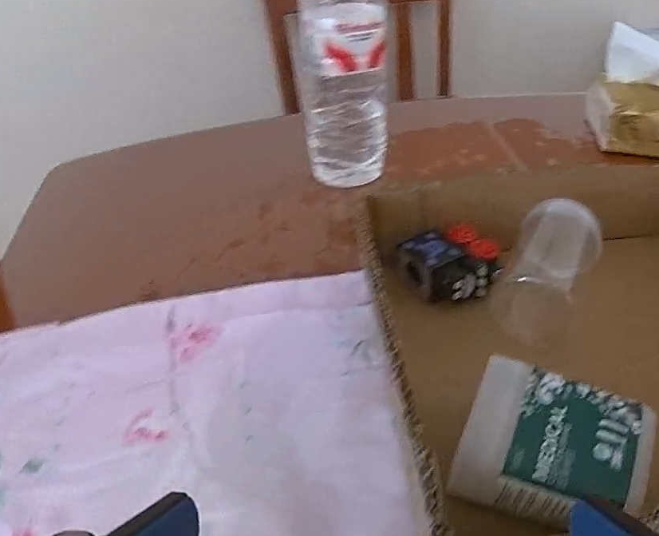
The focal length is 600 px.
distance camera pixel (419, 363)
32.6 cm
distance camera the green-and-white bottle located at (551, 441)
22.4 cm
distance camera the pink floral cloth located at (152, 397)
33.8 cm
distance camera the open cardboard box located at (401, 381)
23.9 cm
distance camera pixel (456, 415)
29.5 cm
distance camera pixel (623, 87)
52.1 cm
